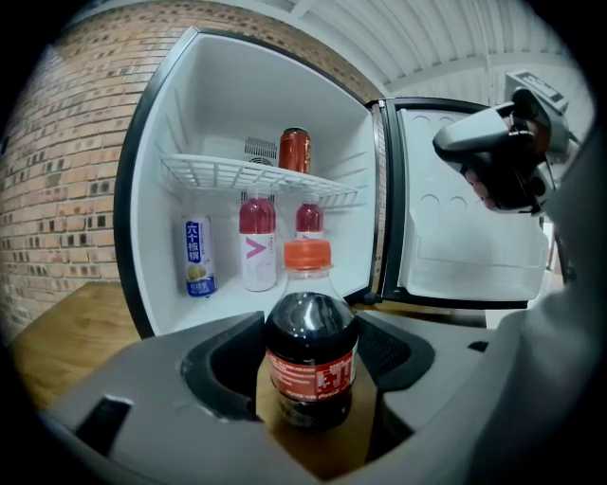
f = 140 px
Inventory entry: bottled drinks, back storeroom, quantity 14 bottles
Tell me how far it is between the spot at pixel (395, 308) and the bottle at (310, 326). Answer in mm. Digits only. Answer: 313
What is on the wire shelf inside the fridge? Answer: A reddish can is standing on the wire shelf.
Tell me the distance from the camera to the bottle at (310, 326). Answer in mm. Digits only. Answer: 86
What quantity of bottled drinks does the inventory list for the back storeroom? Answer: 14 bottles
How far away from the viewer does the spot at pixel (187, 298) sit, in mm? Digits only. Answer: 186
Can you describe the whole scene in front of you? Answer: A small fridge stands open in front of a brick wall, with a few cans and bottles of drink inside. In the foreground, a bottle of dark drink with an orange-red cap is between the gripper's jaws. Another gripper-like device is near the open door on the right.
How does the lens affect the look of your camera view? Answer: The wide fisheye lens bends straight lines and leaves the corners dark.
